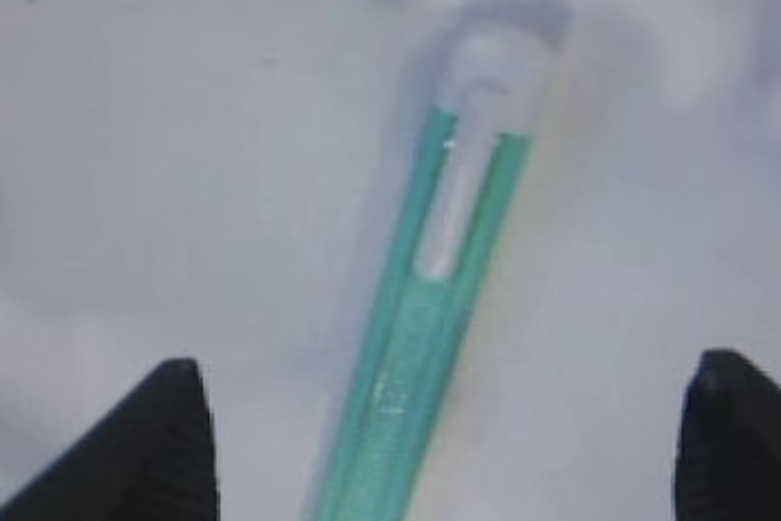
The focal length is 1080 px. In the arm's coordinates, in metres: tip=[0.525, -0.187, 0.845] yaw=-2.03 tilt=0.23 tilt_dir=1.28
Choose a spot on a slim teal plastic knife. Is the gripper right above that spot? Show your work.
Slim teal plastic knife: pixel (471, 157)
Where the gripper would land: (491, 225)
Error right in the picture ≈ -0.003 m
Error up in the picture ≈ 0.011 m
Picture right, in the arm's axes = (cos(yaw), sin(yaw)) = (cos(-2.03), sin(-2.03)) = (-0.443, -0.896)
Picture up, in the arm's axes = (-sin(yaw), cos(yaw)) = (0.896, -0.443)
Move = error right × picture right + error up × picture up = -0.003 × (-0.443, -0.896) + 0.011 × (0.896, -0.443) = (0.011, -0.002) m
New position = tip + move = (0.525, -0.187) + (0.011, -0.002) = (0.536, -0.189) m
Length of the move = √(0.011² + (-0.002)²) = 0.011 m
Lined up (within 0.02 m)? 0.011 < 0.02, so yes
